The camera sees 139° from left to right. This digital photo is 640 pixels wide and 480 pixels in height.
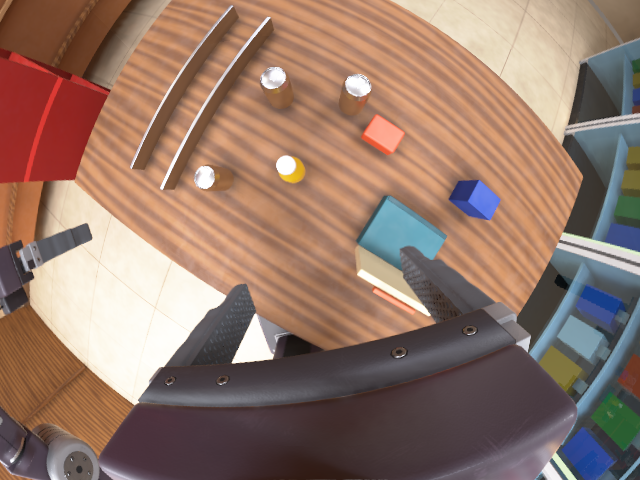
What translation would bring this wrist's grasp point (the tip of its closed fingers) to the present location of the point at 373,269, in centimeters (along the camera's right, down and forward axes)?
(9.9, 2.7, 31.4)

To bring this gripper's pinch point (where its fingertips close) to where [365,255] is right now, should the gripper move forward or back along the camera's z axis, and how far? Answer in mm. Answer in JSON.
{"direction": "forward", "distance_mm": 362}

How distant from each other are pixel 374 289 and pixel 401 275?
134mm

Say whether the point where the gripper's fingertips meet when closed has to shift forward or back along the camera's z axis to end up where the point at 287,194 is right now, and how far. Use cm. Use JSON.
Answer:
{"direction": "forward", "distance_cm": 42.6}

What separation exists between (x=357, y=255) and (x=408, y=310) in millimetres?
153

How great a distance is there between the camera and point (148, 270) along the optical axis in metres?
1.50

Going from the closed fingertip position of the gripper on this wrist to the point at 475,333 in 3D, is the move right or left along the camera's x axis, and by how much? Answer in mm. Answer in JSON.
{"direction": "right", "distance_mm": 38}

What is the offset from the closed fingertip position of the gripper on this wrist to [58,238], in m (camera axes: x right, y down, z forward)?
(-0.310, -0.031, 0.016)

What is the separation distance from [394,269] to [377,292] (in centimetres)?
13.3

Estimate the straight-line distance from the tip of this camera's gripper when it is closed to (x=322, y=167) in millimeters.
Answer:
460

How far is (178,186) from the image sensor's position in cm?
60.3

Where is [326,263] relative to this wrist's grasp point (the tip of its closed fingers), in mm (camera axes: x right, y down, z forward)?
(12, 27, 456)

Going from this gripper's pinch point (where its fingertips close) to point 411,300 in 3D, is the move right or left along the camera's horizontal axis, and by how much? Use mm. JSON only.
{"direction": "right", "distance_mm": 172}

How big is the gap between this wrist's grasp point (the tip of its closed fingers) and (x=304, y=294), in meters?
0.48

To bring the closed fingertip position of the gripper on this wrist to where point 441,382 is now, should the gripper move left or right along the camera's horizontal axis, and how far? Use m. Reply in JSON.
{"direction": "right", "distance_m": 0.023}

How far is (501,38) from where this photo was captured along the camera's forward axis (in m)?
1.20

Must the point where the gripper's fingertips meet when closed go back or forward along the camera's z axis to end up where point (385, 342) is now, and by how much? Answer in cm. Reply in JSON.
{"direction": "back", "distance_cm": 11.5}

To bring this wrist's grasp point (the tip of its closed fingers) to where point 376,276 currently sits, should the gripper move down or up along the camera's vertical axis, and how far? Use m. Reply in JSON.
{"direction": "down", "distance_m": 0.037}

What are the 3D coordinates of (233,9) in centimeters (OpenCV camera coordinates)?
(-22.4, -59.8, 47.1)

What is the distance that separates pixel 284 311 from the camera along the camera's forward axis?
0.66 meters
